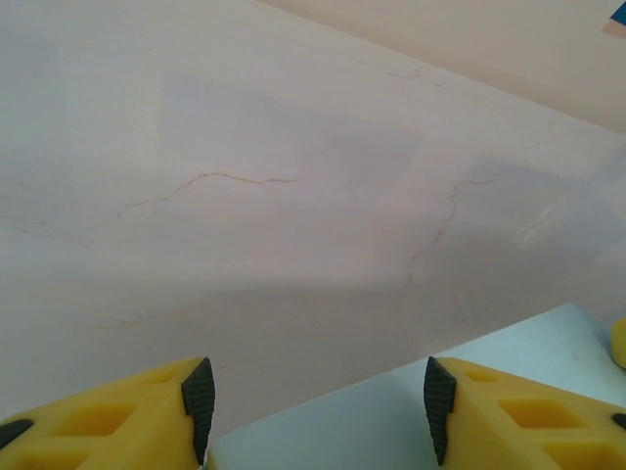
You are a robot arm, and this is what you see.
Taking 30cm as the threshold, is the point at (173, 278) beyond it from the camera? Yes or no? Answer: no
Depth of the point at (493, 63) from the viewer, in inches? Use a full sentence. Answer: Relative to the camera, the point at (493, 63) sits at a depth of 21.5in.
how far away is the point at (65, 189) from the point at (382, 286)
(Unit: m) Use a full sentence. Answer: The direct distance between the point at (382, 286) and the point at (65, 189) works out to 0.200m.
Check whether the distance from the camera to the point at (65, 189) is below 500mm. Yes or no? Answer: yes
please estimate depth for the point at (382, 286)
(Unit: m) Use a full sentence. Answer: Seen from the camera, the point at (382, 286) lies at a depth of 0.257m.
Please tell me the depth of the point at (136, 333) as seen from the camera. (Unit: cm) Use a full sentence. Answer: From where the picture was taken, the point at (136, 333) is about 18.3cm away.
